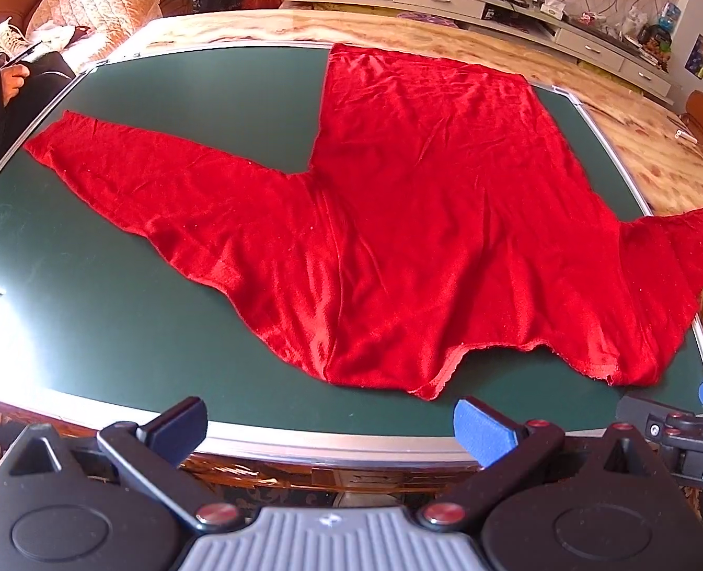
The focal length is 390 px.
What distance separates pixel (430, 121) from the camera in mm? A rough figure will do. about 429 millimeters
Estimate the distance from the camera to pixel (138, 188). Use mm. A rough figure will do. about 326 millimeters
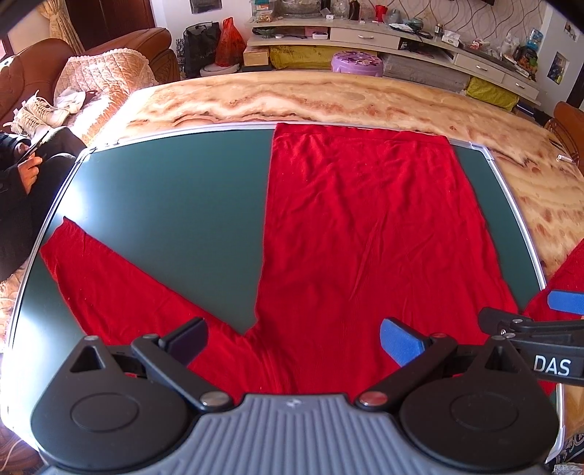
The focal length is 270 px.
What distance separates pixel (399, 274) from the camera in mm? A rough figure will do. about 305 millimeters
Estimate the distance from the camera to pixel (434, 292). Use mm. A rough figure will do. about 294 millimeters
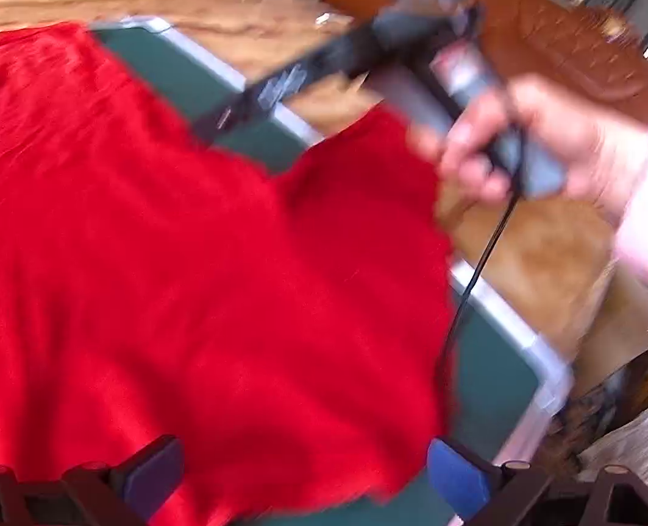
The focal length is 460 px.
What distance separates pixel (108, 461) from the camera in mm? A rough figure will do. about 155 millimeters
Estimate the distance from the camera to pixel (21, 262). Use mm. A rough figure will do. about 200 millimeters
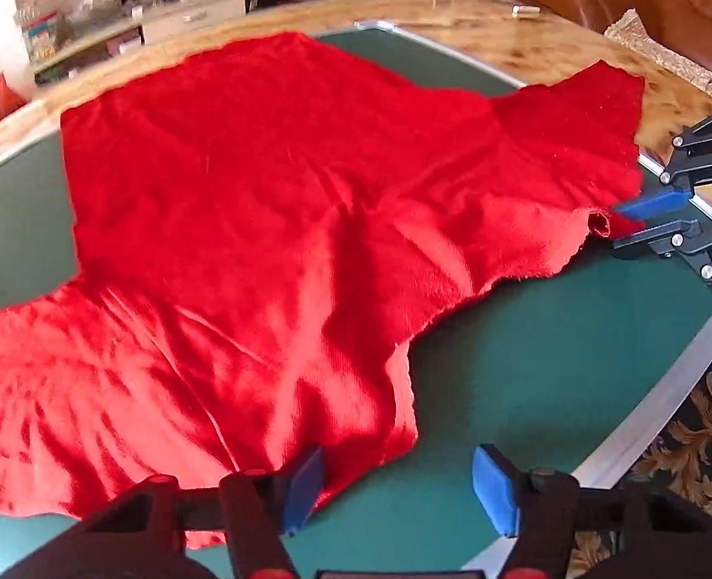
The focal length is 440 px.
What distance separates pixel (387, 47) from the camera in mm? A rough figure will do. about 498 millimeters
Estimate the distance from the camera to pixel (424, 408). Use mm. A rough figure will do. about 180 millimeters
